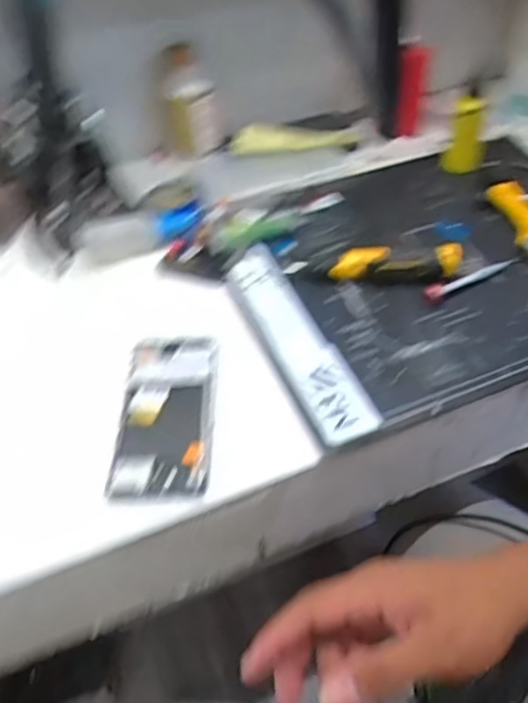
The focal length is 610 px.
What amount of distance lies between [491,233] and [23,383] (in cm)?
46.4

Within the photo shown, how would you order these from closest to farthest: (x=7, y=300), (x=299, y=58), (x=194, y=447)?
(x=194, y=447) < (x=7, y=300) < (x=299, y=58)

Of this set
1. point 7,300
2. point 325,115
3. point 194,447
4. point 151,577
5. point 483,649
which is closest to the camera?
point 483,649

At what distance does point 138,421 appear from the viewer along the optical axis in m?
0.489

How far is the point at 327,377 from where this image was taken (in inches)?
19.57

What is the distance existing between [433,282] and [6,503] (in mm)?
398

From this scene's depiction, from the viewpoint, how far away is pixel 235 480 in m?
0.442

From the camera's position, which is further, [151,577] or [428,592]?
[151,577]

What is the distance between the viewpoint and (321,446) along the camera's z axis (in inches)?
17.92

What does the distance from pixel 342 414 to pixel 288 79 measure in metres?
0.480

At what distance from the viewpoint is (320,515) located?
1.678 ft

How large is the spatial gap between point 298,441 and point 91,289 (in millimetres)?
267

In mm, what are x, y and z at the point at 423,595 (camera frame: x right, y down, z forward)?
(87, 134, 318)

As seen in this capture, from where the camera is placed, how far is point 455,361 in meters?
0.500

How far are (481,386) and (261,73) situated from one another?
1.662ft

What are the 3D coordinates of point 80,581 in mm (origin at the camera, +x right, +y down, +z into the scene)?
(-149, 189, 504)

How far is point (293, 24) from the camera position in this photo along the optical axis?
2.233ft

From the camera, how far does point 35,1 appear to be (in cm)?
52.3

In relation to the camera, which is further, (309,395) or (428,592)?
(309,395)

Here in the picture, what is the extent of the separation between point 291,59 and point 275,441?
48.5cm

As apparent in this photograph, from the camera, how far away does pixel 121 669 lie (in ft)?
3.344

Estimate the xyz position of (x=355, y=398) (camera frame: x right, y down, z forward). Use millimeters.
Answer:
(73, 37, 477)

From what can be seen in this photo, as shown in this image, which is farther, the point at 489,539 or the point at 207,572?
the point at 489,539
